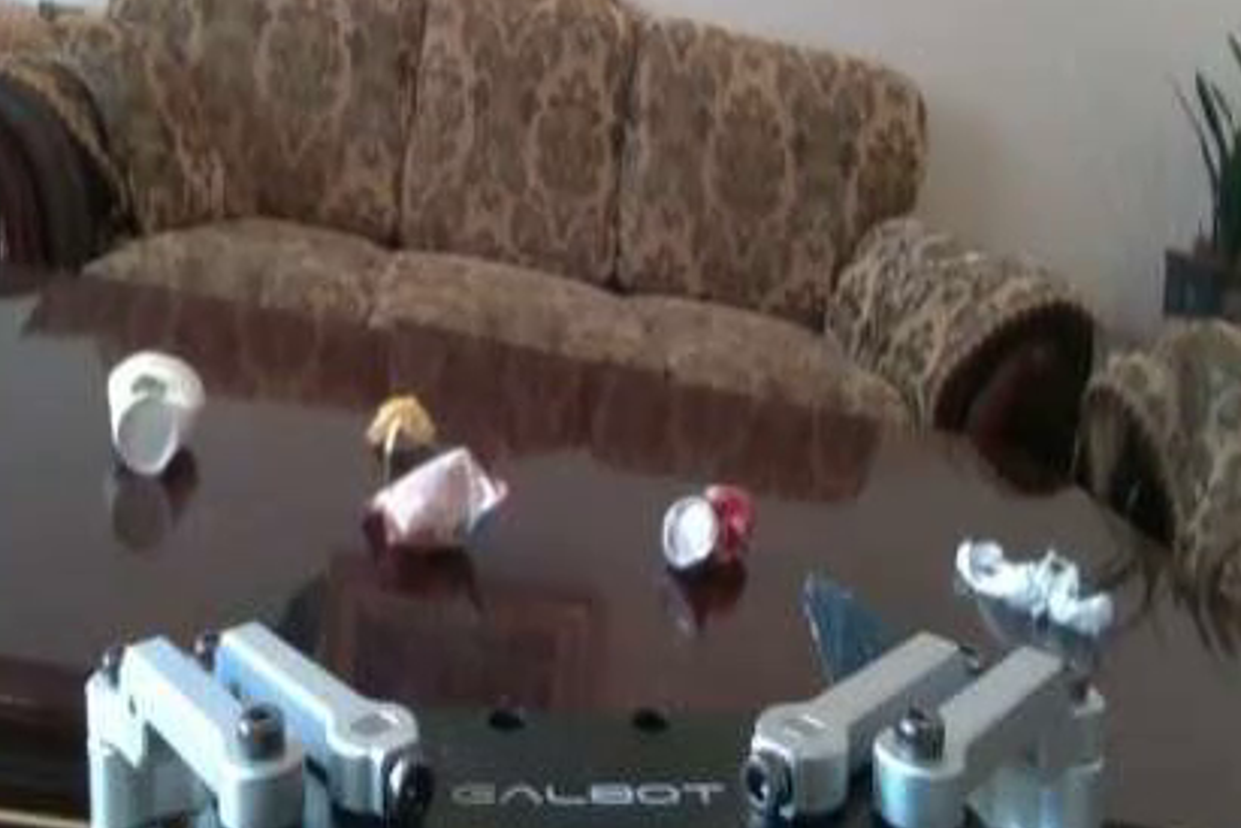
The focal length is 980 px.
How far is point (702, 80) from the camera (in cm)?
247.2
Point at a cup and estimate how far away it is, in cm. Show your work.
Pixel: (155, 394)
Endpoints: (110, 414), (197, 414)
Size in pixels = 197 - 110 = 87 px
Physical size ≈ 7.6 cm
Depth = focal length * physical size / size in pixels = 980 * 7.6 / 87 = 85.6 cm
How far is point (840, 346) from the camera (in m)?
2.339
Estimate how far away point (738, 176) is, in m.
2.451
